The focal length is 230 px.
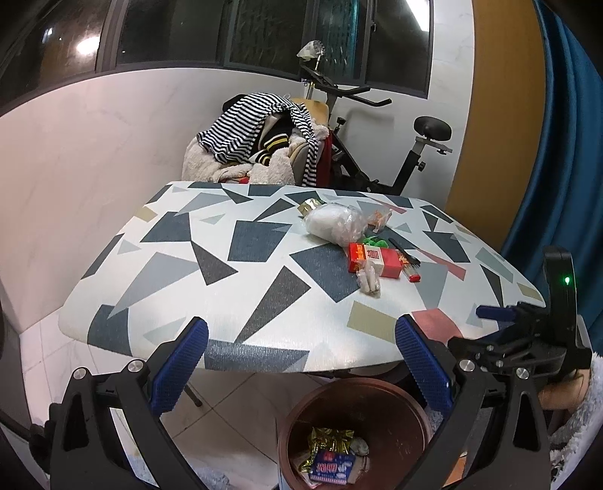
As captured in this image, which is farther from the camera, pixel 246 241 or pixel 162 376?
pixel 246 241

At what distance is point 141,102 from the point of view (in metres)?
0.692

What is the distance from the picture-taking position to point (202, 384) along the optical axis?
1.983 feet

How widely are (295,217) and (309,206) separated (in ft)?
0.136

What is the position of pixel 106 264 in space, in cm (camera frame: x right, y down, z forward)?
(-34.5, 2.4, 30.7)

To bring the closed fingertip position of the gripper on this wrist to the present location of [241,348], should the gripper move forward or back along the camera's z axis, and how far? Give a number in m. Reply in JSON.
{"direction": "forward", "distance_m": 0.104}

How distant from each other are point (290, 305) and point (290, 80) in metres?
1.624

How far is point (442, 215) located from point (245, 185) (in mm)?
648

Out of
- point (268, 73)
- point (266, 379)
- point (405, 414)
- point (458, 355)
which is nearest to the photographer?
point (458, 355)

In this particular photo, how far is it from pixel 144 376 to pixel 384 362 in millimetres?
254

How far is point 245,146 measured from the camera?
2.971ft

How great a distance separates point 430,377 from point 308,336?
198 mm

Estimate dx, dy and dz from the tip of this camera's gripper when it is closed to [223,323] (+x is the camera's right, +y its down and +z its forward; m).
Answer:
(-0.092, 0.052, 0.128)

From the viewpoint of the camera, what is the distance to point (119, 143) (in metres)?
0.704

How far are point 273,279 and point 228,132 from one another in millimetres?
847

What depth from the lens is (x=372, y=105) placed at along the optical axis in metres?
1.189

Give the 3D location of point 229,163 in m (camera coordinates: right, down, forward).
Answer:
(-0.313, -0.389, 0.944)

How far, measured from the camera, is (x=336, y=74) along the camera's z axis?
1.471 meters

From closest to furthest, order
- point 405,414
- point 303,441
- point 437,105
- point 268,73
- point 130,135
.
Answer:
point 405,414 < point 303,441 < point 130,135 < point 437,105 < point 268,73

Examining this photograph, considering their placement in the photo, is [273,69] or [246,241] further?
[273,69]

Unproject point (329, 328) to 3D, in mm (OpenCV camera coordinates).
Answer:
(36, 94, 271)

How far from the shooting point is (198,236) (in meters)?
0.411

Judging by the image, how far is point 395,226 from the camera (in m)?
0.539

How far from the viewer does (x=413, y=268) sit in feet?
1.263

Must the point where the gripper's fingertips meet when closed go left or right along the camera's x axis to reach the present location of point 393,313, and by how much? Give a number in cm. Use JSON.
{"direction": "right", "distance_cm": 13.1}

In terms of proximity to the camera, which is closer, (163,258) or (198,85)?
(163,258)

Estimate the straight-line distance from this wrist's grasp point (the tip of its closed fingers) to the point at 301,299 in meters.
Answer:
0.181
